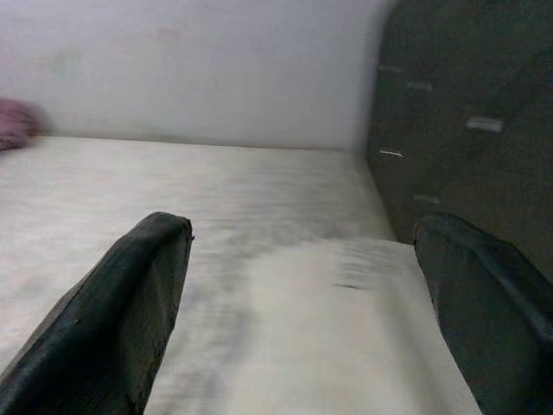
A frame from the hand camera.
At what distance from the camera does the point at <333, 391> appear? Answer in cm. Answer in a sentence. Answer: The point at <333, 391> is at a depth of 31.5 centimeters.
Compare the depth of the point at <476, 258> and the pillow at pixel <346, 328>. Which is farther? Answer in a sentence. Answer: Comparing the point at <476, 258> with the pillow at pixel <346, 328>, the object at greater depth is the pillow at pixel <346, 328>.
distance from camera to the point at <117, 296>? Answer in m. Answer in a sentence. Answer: The estimated depth of the point at <117, 296> from the camera is 0.061 meters.
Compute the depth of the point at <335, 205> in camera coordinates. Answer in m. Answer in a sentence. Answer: The point at <335, 205> has a depth from the camera of 0.927 meters.
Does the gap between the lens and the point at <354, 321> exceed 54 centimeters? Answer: No
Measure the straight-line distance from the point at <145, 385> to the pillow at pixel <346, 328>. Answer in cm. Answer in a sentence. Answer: The distance from the point at <145, 385> to the pillow at pixel <346, 328> is 33.1 centimeters.
